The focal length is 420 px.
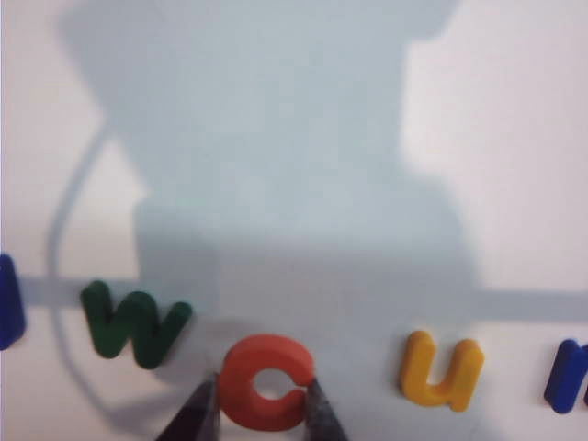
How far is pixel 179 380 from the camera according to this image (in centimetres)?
13.8

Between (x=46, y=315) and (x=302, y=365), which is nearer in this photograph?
(x=302, y=365)

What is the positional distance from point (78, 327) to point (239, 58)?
0.319 ft

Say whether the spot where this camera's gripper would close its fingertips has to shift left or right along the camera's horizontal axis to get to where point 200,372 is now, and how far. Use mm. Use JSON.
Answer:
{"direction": "left", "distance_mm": 23}

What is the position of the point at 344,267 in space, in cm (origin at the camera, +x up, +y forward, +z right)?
(-1.4, 12.4, 1.4)

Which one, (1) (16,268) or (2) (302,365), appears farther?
(1) (16,268)

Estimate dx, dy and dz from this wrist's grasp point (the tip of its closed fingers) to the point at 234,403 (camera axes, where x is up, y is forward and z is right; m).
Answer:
(-0.006, 0.001, -0.006)

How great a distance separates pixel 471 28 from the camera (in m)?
0.103

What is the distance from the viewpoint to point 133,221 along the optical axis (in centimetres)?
12.2

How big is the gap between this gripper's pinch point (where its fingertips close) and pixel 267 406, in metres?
0.008

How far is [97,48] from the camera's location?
0.354ft

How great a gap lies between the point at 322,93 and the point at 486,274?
0.230ft

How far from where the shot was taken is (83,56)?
109 millimetres

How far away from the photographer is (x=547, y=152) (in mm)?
111

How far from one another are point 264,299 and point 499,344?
7.4cm

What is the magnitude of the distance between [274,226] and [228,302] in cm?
2.9

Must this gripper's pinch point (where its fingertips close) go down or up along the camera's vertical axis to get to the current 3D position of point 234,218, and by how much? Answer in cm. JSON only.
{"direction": "up", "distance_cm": 3.7}

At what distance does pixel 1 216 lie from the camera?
0.405 feet

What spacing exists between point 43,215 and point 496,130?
129 mm

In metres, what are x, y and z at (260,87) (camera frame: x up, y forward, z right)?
(0.034, 0.109, -0.010)

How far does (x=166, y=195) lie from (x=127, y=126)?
21mm

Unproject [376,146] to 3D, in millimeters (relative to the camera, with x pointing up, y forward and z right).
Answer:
(20, 112, 21)

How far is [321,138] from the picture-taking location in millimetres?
112

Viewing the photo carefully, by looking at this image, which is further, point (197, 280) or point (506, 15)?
point (197, 280)

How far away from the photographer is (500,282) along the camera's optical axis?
123 mm
